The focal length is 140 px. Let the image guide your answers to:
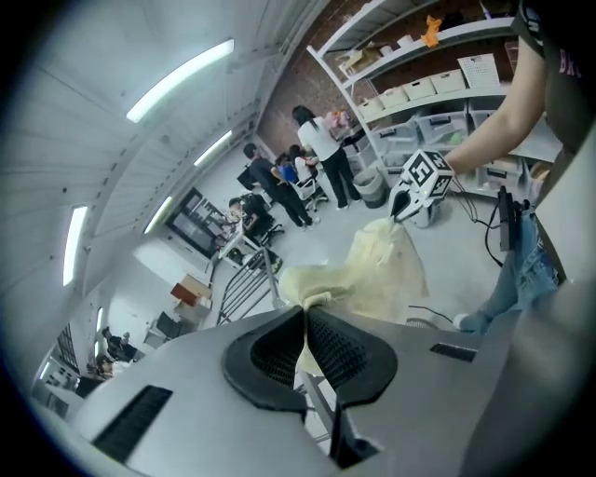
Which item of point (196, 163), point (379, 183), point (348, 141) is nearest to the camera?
point (379, 183)

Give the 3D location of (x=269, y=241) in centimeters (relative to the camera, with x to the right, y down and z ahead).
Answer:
(-79.1, 11.6, 322.4)

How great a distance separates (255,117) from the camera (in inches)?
137.98

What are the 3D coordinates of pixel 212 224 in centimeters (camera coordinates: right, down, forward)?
(-197.1, -25.6, 275.7)

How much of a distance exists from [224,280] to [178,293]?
1320mm

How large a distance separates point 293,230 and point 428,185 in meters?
2.715

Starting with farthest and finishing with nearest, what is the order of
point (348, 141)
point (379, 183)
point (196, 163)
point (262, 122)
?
point (262, 122), point (196, 163), point (348, 141), point (379, 183)

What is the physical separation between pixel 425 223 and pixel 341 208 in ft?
4.286

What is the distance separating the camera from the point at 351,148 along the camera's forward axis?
1827 millimetres

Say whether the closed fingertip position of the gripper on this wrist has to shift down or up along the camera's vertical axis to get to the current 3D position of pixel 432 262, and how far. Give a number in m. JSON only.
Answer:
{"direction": "down", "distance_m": 0.154}

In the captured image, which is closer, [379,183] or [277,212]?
[379,183]

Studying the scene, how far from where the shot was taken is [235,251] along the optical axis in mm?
3441

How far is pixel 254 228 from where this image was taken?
9.630 ft

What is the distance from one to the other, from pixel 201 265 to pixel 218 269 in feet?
2.208

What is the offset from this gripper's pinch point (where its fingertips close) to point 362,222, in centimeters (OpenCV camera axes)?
(76.1, -24.4, 165.3)

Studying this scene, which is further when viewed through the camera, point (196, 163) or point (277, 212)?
point (277, 212)

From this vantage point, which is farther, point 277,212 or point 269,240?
point 277,212

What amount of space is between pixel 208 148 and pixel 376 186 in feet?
12.117

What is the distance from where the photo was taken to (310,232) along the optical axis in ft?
7.954

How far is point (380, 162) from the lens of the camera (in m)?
1.478

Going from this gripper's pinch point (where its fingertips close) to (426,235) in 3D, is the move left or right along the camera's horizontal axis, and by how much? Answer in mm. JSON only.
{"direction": "right", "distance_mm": 1137}

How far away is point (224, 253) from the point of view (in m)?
2.229

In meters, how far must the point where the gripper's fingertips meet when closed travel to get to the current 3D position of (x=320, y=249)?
1.865

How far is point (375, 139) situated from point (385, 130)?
9.40 inches

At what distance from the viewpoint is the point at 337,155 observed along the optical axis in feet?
5.442

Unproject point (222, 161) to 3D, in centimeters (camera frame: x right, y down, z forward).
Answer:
(-291.1, -268.5, 429.5)

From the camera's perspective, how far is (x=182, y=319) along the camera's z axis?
2833 millimetres
